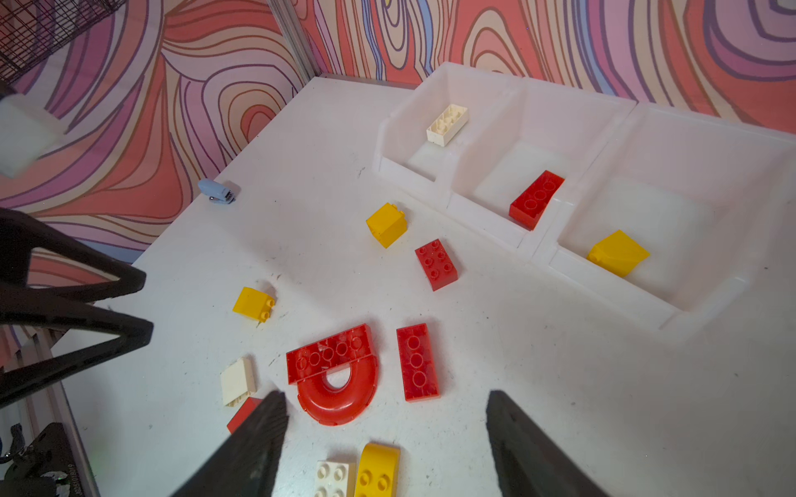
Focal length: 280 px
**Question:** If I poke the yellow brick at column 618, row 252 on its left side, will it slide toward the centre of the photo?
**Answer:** no

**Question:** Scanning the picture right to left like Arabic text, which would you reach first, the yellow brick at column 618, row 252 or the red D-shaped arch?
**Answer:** the yellow brick

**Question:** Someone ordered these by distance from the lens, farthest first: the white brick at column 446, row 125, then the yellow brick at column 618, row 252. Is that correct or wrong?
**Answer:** correct

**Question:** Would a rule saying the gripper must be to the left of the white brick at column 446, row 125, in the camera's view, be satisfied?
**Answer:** yes

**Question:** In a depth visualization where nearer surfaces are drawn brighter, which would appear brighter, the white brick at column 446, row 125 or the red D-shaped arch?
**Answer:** the red D-shaped arch

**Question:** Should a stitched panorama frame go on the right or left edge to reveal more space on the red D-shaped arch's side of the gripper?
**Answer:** left

